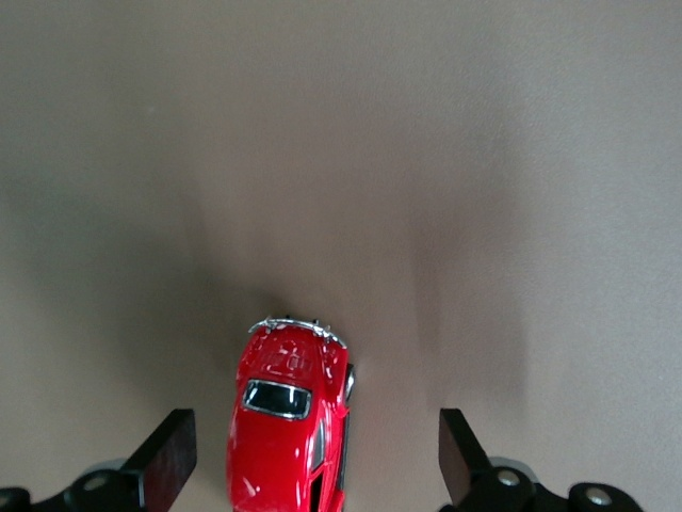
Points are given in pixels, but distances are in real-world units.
Question: How far is the spot at pixel (613, 406) from the spot at pixel (291, 203)?
Answer: 14.0 centimeters.

Question: distance from the spot at pixel (496, 168) to the spot at pixel (539, 152)?
Answer: 1.4 centimeters.

Question: Estimate the distance from the camera to the spot at pixel (93, 319).
Answer: 19.6 centimeters.

Question: I'd like to know the distance between the spot at pixel (93, 319) and the spot at pixel (338, 358).
Answer: 12.5 centimeters.

Question: For this image, determine the depth of the spot at pixel (291, 203).
Answer: 15.9 centimeters.

Question: What distance separates the spot at pixel (613, 406) from the camera?
Answer: 14.8 centimeters.

